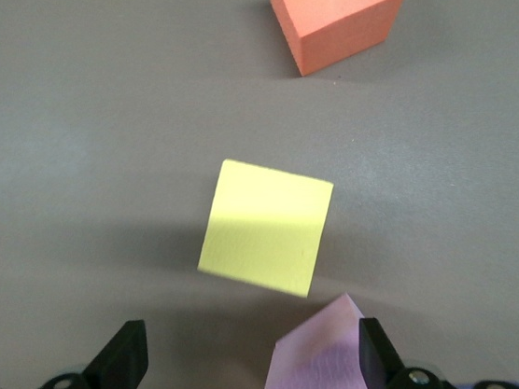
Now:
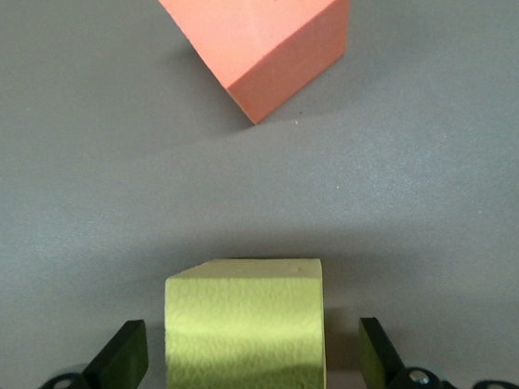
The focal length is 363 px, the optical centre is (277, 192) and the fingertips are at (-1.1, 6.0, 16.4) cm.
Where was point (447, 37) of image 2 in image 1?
[465, 49]
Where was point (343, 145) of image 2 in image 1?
[365, 109]
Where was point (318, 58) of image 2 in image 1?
[366, 37]
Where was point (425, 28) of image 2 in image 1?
[450, 37]
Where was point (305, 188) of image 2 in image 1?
[328, 135]
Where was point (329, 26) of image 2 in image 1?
[383, 14]
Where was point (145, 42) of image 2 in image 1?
out of view
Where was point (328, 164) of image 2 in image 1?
[349, 121]
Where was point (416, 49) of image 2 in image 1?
[440, 52]
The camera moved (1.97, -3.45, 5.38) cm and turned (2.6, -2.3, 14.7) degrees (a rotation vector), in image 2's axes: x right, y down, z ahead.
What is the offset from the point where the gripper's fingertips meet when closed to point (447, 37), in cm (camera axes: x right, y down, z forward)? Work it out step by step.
Match in image 1: (465, 49)
Lens distortion: small
Without the rotation = (465, 49) rotated by (-2.6, 2.3, -14.7) degrees = (439, 20)
Disparity in y = 20 - 37 = -17 px
Pixels from centre = 20 - 192 = -172 px
Depth = (focal length * move down - pixels from centre * move ahead) / disparity = (363 * (-3.45) - (-172) * 5.38) / (-17) = (-1252.35 - (-925.36)) / (-17) = -326.99 / (-17) = 19.2 cm
Right of the camera ≈ 9.1 cm
Down from the camera ≈ -8.3 cm
From the fingertips = (right, down, depth) - fingertips = (9.1, -8.3, 19.2) - (-1.1, 6.0, 16.4) = (10.2, -14.3, 2.8) cm
Between the fingers? no
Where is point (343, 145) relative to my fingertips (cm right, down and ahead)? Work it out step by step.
Match in image 1: (365, 109)
Lens distortion: small
Without the rotation = (365, 109) rotated by (-2.6, 2.3, -14.7) degrees = (357, 104)
Disparity in y = 104 - 145 = -41 px
Pixels from centre = 104 - 192 = -88 px
Depth = (focal length * move down - pixels from centre * move ahead) / disparity = (363 * (-3.45) - (-88) * 5.38) / (-41) = (-1252.35 - (-473.44)) / (-41) = -778.91 / (-41) = 19.0 cm
Right of the camera = (x - centre x) * depth / focal length = (343 - 277) * 19.0 / 363 = 3.5 cm
Down from the camera = (y - centre y) * depth / focal length = (145 - 192) * 19.0 / 363 = -2.5 cm
From the fingertips = (right, down, depth) - fingertips = (3.5, -2.5, 19.0) - (-1.1, 6.0, 16.4) = (4.6, -8.5, 2.6) cm
Between the fingers? no
